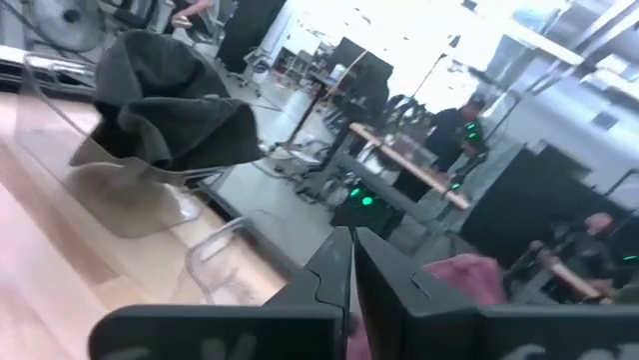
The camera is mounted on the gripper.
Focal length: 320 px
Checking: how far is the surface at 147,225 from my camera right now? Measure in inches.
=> Close to 16.4 inches.
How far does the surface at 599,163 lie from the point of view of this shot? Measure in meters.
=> It's 3.121 meters away.
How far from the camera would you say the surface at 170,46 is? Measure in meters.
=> 0.400 meters, roughly.
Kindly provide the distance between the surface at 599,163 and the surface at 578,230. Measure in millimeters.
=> They're about 680 millimeters apart.
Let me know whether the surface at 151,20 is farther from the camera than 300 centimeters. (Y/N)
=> Y
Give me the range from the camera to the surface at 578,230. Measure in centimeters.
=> About 315.8 centimeters.
